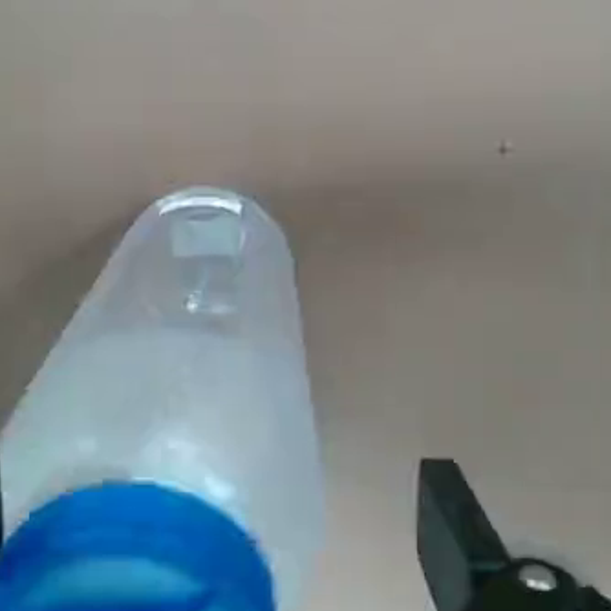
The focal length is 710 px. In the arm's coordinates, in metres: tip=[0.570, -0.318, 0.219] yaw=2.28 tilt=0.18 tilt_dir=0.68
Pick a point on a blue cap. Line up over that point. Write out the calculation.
Blue cap: pixel (121, 578)
Going straight down, the gripper lands at: (215, 463)
Gap right in the image ~ -0.015 m
Gap up in the image ~ -0.003 m
Image right, in the arm's axes = (cos(yaw), sin(yaw)) = (cos(2.28), sin(2.28)) = (-0.651, 0.759)
Image up, in the arm's axes = (-sin(yaw), cos(yaw)) = (-0.759, -0.651)
Move = gap right * image right + gap up * image up = -0.015 * (-0.651, 0.759) + (-0.003) * (-0.759, -0.651) = (0.012, -0.009) m
New position = tip + move = (0.570, -0.318) + (0.012, -0.009) = (0.582, -0.327) m
Distance to move = sqrt(0.012**2 + (-0.009)**2) = 0.015 m
Lined up before the move (within 0.02 m)? 0.015 < 0.02, so yes
